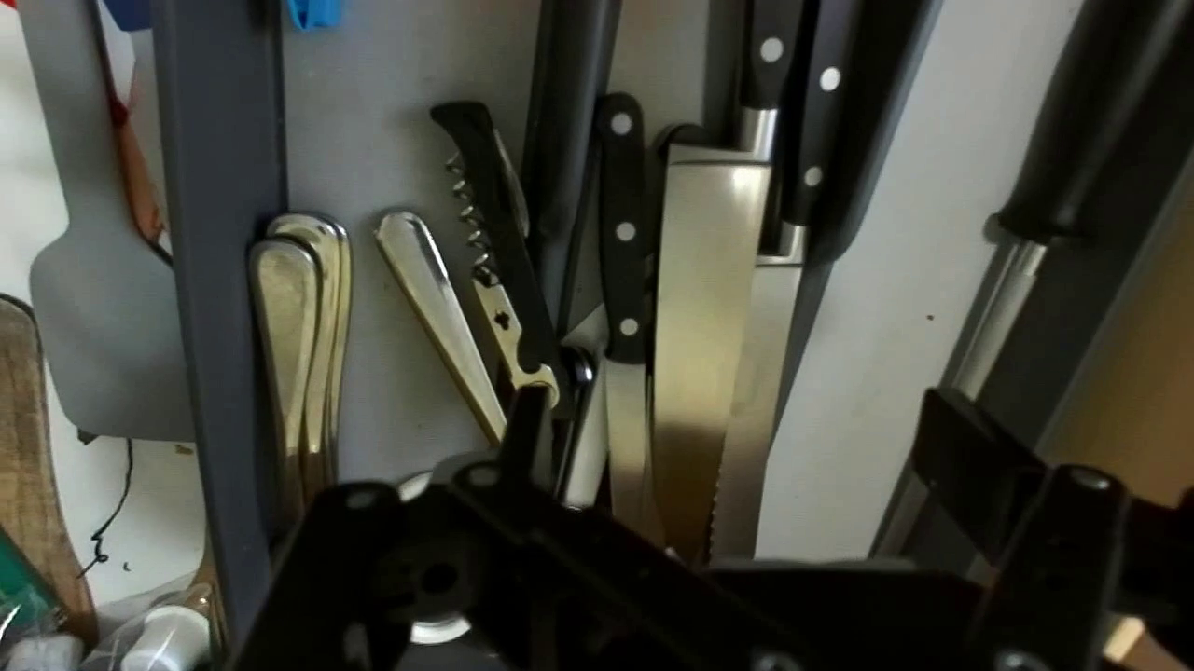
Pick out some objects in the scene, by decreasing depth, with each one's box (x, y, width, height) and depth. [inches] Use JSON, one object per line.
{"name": "clear plastic bag", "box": [0, 531, 64, 140], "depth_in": 12.5}
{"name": "black handled kitchen knife", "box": [594, 93, 65, 446], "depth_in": 10.1}
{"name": "black handled kitchen knife", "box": [710, 0, 151, 558], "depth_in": 9.6}
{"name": "grey cutlery tray", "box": [21, 0, 1127, 643], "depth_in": 9.0}

